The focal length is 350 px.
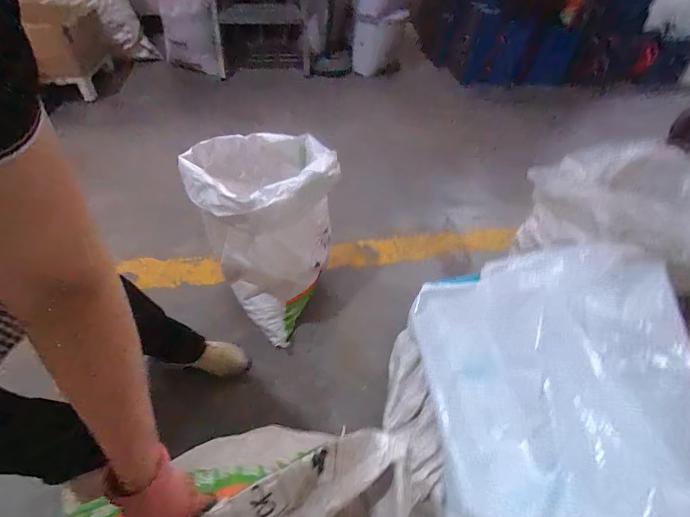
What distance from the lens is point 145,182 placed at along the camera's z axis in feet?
4.62

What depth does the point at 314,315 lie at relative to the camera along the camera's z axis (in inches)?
43.89

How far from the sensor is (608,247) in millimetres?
888

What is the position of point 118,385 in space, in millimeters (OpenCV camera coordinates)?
(-224, 124, 336)

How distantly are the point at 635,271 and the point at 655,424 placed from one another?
0.32m

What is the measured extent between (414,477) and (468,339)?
34.2 cm

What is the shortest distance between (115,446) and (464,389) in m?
0.75

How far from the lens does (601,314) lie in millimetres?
810

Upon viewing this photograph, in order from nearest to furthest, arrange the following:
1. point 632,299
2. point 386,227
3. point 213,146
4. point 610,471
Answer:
point 610,471, point 632,299, point 213,146, point 386,227

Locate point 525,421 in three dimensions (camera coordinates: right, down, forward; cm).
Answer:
(38.8, 35.2, 79.6)

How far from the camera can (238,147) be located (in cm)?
91.4

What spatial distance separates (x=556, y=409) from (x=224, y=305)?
3.068 ft

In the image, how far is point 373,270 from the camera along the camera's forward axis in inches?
49.60

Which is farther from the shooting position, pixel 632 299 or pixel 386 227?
pixel 386 227

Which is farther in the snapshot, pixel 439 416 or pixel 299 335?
pixel 299 335

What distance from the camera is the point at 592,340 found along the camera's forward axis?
801 mm

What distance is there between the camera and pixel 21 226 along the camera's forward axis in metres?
0.26

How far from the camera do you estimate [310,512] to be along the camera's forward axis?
471 millimetres

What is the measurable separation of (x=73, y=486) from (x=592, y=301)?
123.5cm

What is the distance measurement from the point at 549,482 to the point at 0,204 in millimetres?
947

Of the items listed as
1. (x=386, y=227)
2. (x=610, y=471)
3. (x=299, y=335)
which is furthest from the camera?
(x=386, y=227)

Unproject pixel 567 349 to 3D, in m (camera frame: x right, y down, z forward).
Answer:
(0.493, 0.202, 0.815)

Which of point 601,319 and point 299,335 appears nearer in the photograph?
point 601,319
